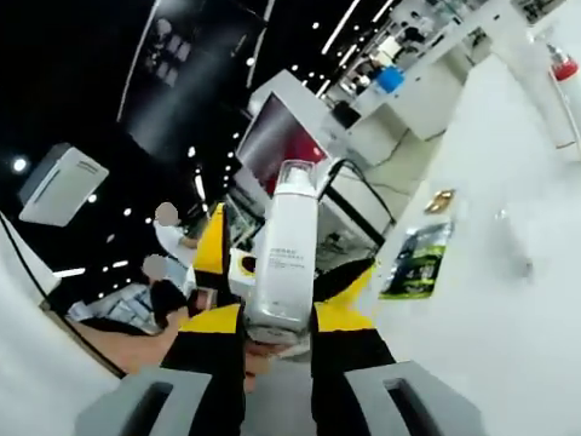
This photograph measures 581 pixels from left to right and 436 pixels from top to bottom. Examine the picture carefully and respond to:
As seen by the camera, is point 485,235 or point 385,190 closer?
point 485,235

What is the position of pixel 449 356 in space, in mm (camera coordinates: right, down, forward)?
(167, 149, 201)

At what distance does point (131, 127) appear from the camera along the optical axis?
75.9 cm

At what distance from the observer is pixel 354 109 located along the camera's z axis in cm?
338.0

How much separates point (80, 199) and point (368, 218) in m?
3.066

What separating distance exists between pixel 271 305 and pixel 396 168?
331.1cm

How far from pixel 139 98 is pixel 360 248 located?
6.382 ft

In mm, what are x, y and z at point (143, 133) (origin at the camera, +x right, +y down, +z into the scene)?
(-513, -286, 753)

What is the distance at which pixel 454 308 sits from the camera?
9.67 inches

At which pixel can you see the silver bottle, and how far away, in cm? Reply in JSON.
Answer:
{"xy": [283, 260], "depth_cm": 10.5}

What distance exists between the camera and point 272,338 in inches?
4.03

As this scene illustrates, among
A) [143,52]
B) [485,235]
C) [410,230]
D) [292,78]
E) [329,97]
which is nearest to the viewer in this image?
[485,235]

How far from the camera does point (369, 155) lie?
372.5cm

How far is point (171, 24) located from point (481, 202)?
816 millimetres

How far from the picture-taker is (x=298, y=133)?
1.990 feet

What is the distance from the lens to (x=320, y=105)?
4.448 m

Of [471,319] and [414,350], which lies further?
[414,350]

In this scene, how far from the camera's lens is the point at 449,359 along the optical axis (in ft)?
0.651
